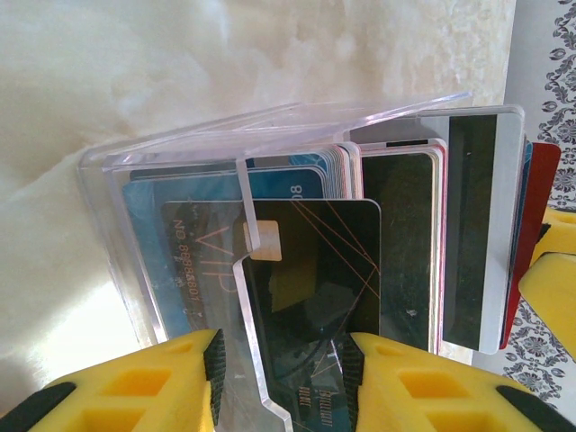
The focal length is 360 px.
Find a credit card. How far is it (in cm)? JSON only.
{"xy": [315, 296], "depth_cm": 8.7}
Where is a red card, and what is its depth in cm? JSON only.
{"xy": [544, 153], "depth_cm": 11.2}
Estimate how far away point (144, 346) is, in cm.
11.7
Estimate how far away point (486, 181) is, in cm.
11.9
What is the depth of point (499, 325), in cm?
13.7
